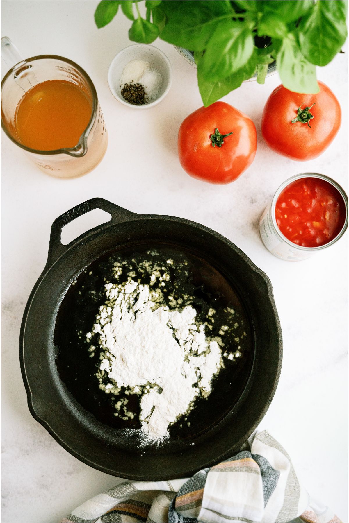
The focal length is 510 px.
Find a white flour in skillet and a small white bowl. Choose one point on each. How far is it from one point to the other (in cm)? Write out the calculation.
White flour in skillet: pixel (153, 352), depth: about 57.3 cm
Small white bowl: pixel (139, 55), depth: about 59.6 cm
Offset in the image plane: about 34.3 cm
Depth offset = 59.6 - 57.3 = 2.3 cm
Total distance = sqrt(offset in the image plane^2 + depth offset^2) = sqrt(34.3^2 + 2.3^2) = 34.4 cm
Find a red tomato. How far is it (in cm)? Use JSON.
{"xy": [224, 146], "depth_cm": 54.7}
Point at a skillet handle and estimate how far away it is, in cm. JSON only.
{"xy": [77, 212], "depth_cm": 54.7}
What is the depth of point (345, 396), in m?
0.608
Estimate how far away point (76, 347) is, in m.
0.593
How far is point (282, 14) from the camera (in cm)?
40.4
